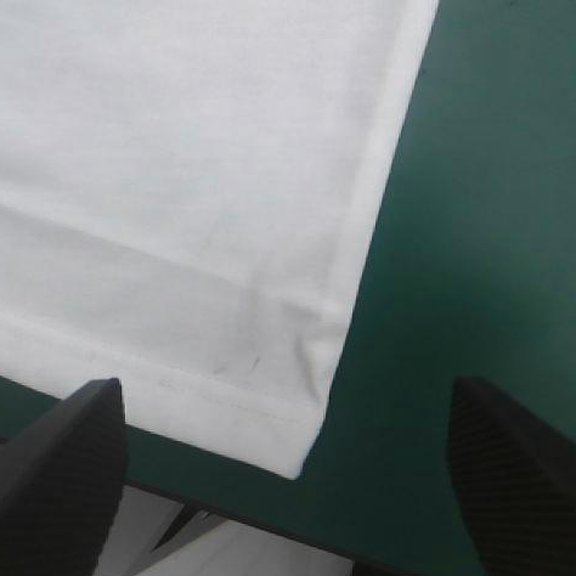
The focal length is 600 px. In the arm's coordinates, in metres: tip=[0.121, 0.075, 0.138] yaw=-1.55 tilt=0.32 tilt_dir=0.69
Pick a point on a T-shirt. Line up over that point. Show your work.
T-shirt: pixel (135, 185)
Where the gripper would land: (320, 346)
Error right in the picture ≈ -0.059 m
Error up in the picture ≈ 0.047 m
Picture right, in the arm's axes = (cos(yaw), sin(yaw)) = (cos(-1.55), sin(-1.55)) = (0.021, -1.000)
Picture up, in the arm's axes = (-sin(yaw), cos(yaw)) = (1.000, 0.021)
Move = error right × picture right + error up × picture up = -0.059 × (0.021, -1.000) + 0.047 × (1.000, 0.021) = (0.046, 0.060) m
Target = tip + move = (0.121, 0.075) + (0.046, 0.060) = (0.167, 0.135) m
Length of the move = √(0.046² + 0.060²) = 0.076 m
Lined up before moving (within 0.02 m)? 0.076 ≥ 0.02, so no
